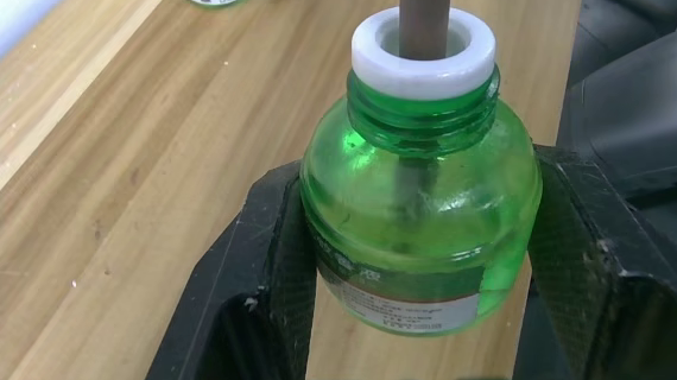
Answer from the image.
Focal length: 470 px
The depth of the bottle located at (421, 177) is 69 millimeters.
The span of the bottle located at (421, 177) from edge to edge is 39 millimeters.
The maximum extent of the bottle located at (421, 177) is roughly 56 millimeters.
